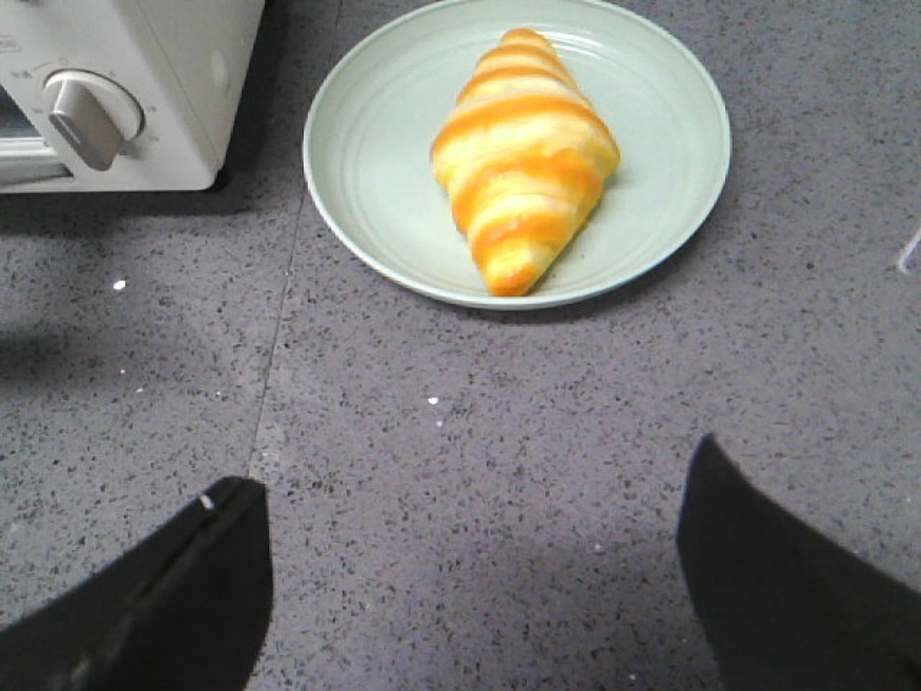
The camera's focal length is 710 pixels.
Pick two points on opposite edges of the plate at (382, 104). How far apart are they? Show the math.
True span ~ 19.2 cm
Edges: (304, 154), (730, 154)
Apparent span = 730 - 304 = 426 px
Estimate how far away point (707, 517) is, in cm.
10.2
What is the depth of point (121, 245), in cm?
34.7
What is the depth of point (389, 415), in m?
0.292
